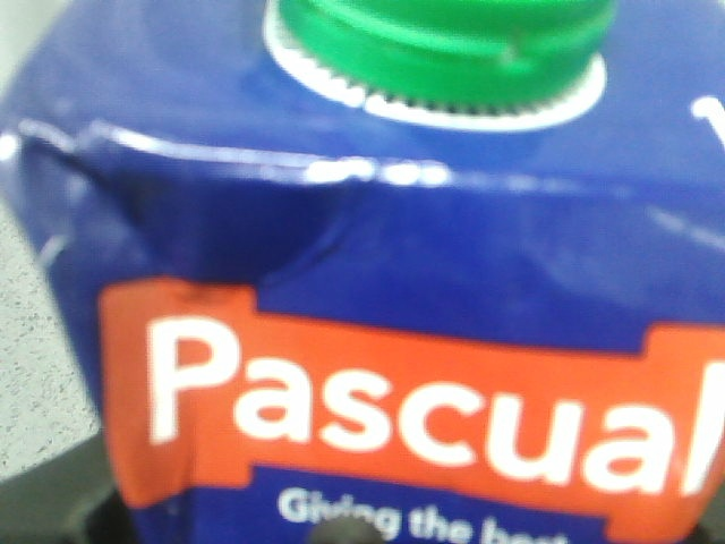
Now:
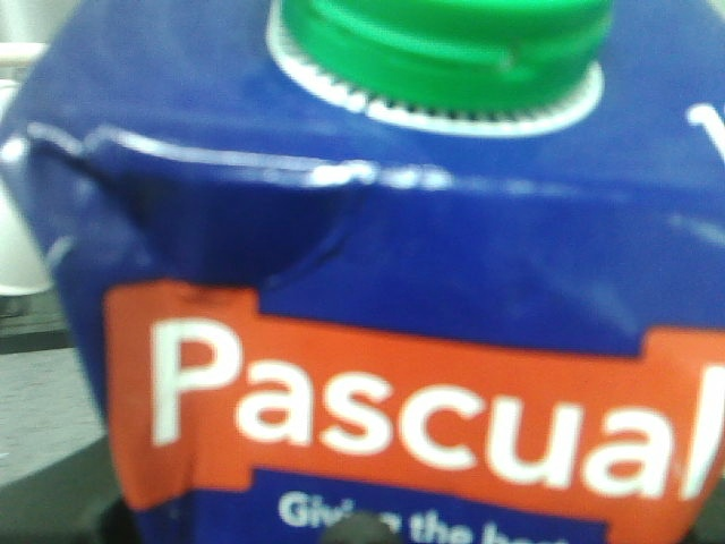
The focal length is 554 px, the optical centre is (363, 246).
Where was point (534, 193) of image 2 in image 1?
moved
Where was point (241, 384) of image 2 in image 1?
moved
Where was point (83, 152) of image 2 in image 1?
moved
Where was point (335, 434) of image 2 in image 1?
moved
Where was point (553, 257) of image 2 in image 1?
moved
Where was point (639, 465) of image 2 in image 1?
moved
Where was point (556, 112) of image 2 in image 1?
moved
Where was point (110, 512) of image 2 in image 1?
on the gripper
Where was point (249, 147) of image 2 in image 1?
moved
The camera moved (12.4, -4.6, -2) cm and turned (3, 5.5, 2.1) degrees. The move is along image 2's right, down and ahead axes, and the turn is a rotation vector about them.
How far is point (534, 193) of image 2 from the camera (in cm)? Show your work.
Match in image 1: it moved, so can't triangulate
Depth ≈ 4.8 cm
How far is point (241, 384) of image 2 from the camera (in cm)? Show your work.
Match in image 1: it moved, so can't triangulate
Depth ≈ 5.4 cm
